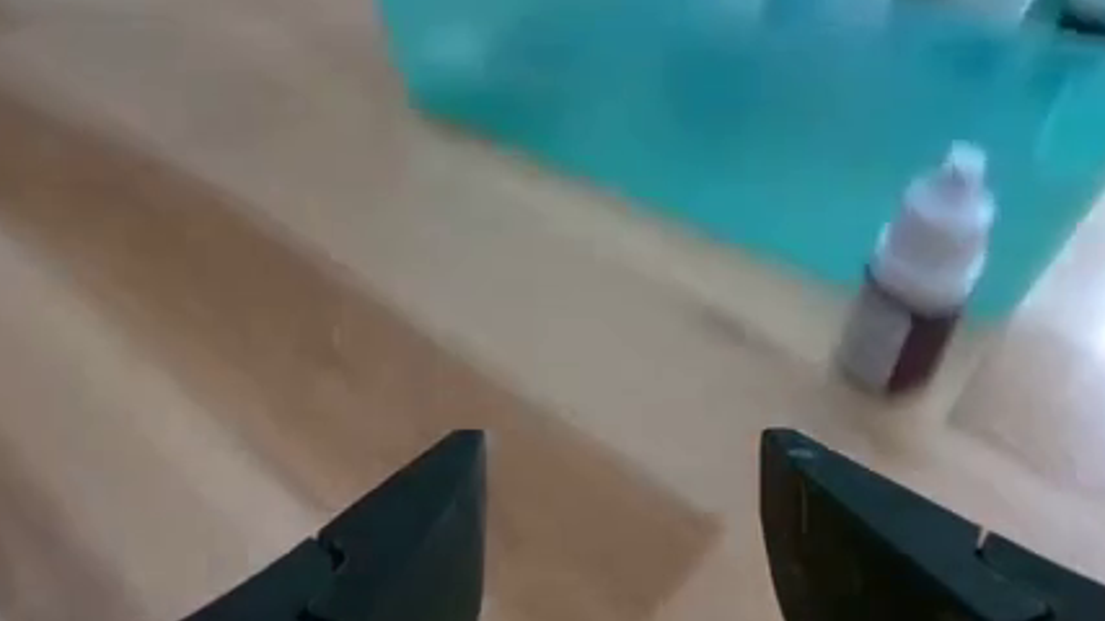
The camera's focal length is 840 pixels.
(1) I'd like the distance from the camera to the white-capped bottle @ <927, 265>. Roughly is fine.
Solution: About 14 cm from the camera.
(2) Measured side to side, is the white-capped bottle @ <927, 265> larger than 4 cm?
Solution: no
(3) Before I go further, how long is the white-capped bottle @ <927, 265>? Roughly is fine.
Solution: About 5 cm, I think.
